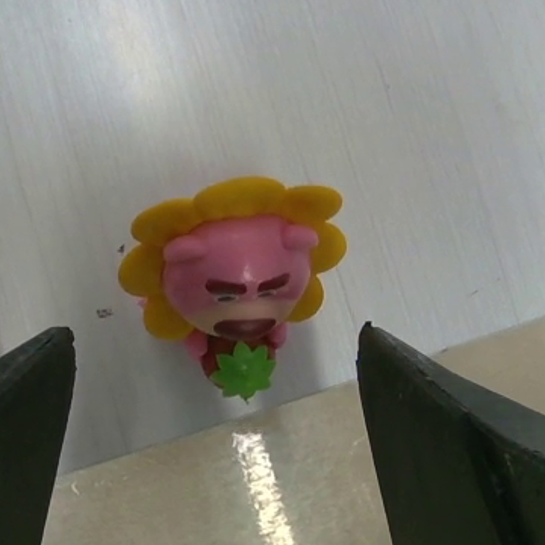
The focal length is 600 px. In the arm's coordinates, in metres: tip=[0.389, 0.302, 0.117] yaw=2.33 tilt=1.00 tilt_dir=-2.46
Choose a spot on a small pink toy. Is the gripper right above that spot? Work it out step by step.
Small pink toy: pixel (229, 259)
Spot straight below the gripper: (214, 339)
Offset right in the image ≈ 0.000 m
Offset up in the image ≈ 0.016 m
Image right, in the arm's axes = (cos(yaw), sin(yaw)) = (cos(2.33), sin(2.33)) = (-0.688, 0.725)
Image up, in the arm's axes = (-sin(yaw), cos(yaw)) = (-0.725, -0.688)
Move = offset right × image right + offset up × image up = 0.000 × (-0.688, 0.725) + 0.016 × (-0.725, -0.688) = (-0.012, -0.011) m
New position = tip + move = (0.389, 0.302) + (-0.012, -0.011) = (0.377, 0.291) m
Distance to move = √((-0.012)² + (-0.011)²) = 0.016 m
Lined up (within 0.02 m)? 0.016 < 0.02, so yes
